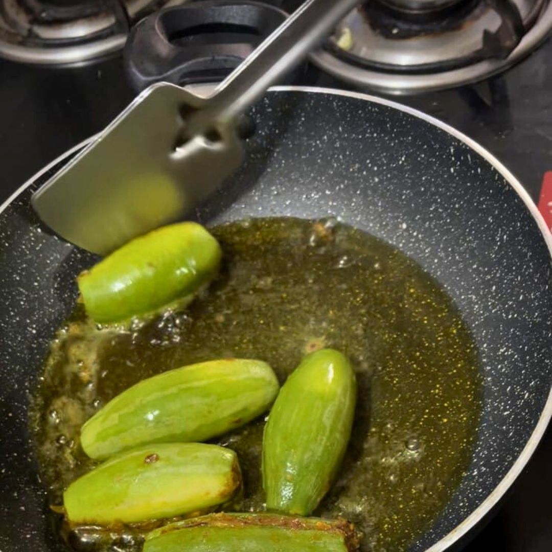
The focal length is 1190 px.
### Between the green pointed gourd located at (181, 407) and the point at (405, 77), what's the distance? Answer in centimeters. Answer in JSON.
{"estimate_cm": 20.1}

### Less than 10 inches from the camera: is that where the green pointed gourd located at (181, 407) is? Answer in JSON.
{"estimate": false}

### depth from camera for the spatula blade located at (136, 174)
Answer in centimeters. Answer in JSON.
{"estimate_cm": 48.6}

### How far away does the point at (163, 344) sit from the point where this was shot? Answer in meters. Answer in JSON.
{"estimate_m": 0.486}

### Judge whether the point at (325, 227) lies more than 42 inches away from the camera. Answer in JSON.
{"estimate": false}

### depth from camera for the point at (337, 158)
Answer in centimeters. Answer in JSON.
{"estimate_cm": 53.2}

